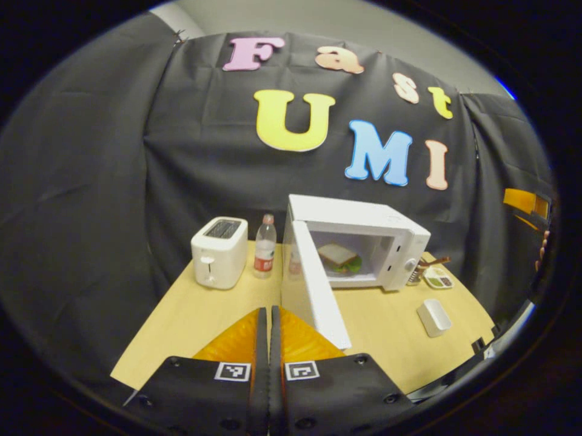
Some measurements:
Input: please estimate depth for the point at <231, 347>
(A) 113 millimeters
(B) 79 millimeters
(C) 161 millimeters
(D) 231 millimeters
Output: (B)
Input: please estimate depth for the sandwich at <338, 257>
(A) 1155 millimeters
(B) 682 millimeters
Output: (B)
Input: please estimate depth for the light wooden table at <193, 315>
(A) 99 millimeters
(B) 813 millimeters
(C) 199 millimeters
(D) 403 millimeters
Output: (D)
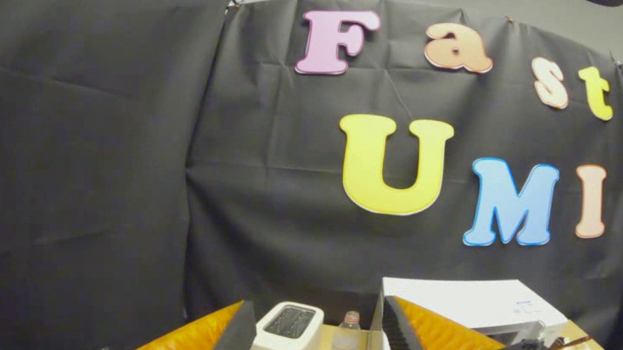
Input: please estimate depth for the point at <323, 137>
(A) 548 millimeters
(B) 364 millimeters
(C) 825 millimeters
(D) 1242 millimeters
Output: (C)
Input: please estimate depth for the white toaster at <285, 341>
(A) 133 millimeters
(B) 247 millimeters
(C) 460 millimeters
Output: (C)
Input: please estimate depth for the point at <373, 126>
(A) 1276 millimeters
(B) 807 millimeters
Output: (B)
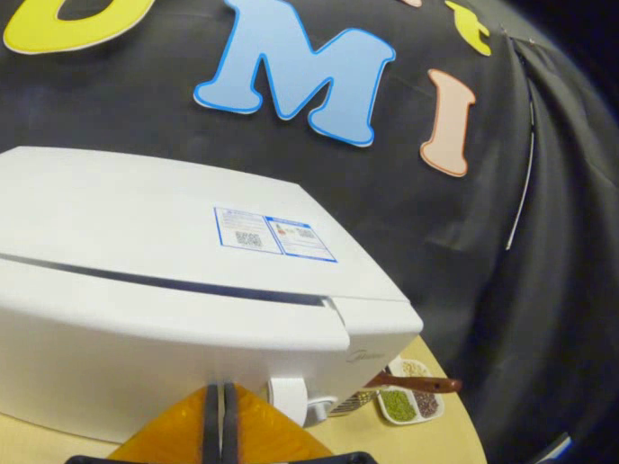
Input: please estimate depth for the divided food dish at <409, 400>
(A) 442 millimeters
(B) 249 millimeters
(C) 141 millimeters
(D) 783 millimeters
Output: (A)
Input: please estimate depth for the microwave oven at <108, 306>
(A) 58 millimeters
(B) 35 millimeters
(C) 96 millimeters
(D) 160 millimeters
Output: (C)
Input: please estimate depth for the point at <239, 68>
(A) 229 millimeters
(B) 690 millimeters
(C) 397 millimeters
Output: (C)
